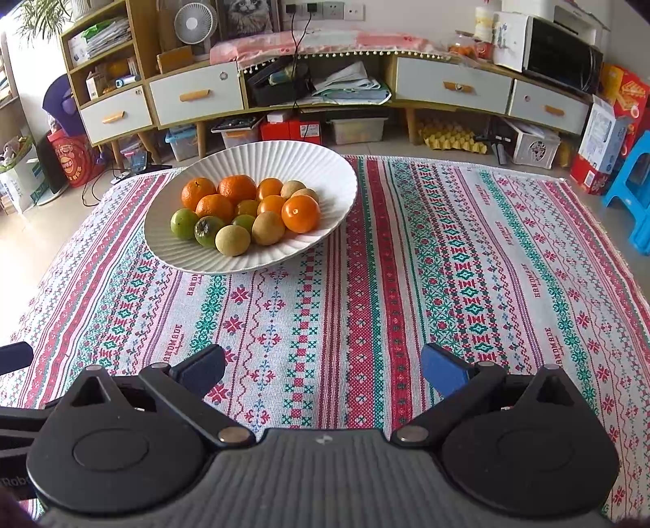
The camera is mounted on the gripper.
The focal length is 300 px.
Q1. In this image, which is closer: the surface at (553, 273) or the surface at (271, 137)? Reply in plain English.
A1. That would be the surface at (553, 273).

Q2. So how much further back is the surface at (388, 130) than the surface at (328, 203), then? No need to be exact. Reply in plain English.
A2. It's 689mm farther away.

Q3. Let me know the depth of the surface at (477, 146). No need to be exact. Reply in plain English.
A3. 815mm from the camera.

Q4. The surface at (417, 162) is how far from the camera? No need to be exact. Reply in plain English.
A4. Estimated at 278mm.

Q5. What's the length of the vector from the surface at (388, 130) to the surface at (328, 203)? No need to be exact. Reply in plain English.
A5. My estimate is 840mm.

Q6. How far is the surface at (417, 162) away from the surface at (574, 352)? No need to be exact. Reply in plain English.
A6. ~224mm

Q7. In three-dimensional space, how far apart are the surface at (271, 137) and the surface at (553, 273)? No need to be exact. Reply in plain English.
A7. That's roughly 803mm.

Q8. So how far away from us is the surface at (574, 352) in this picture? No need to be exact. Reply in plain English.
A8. Its depth is about 138mm.

